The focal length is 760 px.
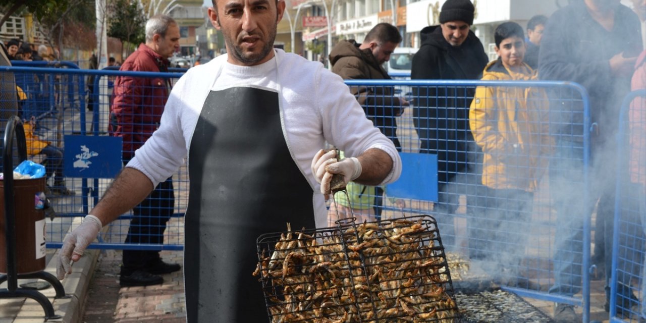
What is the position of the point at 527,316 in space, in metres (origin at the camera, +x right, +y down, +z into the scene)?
(1.28, 0.97, 4.73)

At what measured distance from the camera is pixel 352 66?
6332mm

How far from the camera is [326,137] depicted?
2.84m

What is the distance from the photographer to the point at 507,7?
39.9 m

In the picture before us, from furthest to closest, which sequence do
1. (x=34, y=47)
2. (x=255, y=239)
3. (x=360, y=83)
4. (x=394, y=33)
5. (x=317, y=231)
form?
(x=34, y=47) → (x=394, y=33) → (x=360, y=83) → (x=255, y=239) → (x=317, y=231)

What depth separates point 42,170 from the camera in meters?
5.14

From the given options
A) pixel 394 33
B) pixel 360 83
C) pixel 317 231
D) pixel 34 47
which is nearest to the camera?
pixel 317 231

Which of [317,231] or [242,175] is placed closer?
[317,231]

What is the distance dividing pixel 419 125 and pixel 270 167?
118 inches

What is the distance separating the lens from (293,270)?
84.2 inches

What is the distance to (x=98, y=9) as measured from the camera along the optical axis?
68.3 feet

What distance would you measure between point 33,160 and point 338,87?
219 inches

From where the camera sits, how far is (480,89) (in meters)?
5.32

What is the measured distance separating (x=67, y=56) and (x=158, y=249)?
2993 centimetres

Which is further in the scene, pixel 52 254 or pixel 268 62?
pixel 52 254

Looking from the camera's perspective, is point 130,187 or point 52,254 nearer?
point 130,187

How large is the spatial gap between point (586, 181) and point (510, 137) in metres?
0.61

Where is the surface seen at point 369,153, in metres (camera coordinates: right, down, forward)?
(0.16, -0.03, 2.54)

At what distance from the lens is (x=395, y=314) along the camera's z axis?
80.4 inches

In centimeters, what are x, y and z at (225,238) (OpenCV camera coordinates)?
(-36, 28, 276)

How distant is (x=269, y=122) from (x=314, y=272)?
810 millimetres

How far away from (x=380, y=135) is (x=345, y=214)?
9.21 feet

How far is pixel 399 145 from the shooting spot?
239 inches
